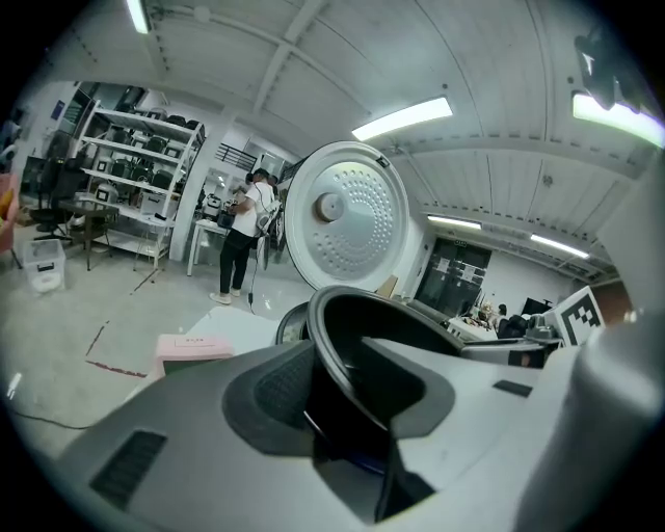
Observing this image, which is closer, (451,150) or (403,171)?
(451,150)

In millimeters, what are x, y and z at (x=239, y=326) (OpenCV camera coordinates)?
(-257, 165, 364)

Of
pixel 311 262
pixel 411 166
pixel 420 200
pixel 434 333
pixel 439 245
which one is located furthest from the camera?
pixel 439 245

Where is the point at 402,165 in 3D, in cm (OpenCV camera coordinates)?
(116.1, -173.7, 236.8)

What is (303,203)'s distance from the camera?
199 mm

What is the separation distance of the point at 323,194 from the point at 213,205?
729.4cm

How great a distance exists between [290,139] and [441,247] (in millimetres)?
5109

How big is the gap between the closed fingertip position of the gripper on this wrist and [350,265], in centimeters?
17.3

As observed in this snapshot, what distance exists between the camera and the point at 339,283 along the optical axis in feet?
0.858

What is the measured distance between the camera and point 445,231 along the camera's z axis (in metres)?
4.055

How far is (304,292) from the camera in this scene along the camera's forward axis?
9.689 ft

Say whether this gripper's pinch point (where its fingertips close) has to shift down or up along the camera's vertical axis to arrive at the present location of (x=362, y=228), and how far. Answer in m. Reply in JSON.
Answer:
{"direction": "up", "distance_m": 0.118}

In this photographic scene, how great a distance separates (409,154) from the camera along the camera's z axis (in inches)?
71.40

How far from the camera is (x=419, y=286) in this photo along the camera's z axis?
4.962 meters

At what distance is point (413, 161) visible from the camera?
212.0cm

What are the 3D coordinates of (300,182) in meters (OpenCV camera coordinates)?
(-0.044, -0.103, 0.181)

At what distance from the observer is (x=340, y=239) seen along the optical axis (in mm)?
250

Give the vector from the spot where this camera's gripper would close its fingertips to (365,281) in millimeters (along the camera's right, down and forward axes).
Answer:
(48, -22, 192)

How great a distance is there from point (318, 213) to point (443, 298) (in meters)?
5.430

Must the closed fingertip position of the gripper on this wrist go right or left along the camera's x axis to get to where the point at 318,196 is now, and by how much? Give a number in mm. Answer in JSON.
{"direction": "left", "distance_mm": 33}

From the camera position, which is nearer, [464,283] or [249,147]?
[464,283]

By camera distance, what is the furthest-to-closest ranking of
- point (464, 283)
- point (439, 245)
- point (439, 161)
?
point (439, 245) → point (464, 283) → point (439, 161)

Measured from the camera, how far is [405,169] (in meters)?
2.449

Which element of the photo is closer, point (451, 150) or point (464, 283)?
point (451, 150)

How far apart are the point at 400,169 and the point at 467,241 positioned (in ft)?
9.410

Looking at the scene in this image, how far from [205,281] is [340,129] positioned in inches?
118.69

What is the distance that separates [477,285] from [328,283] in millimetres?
5336
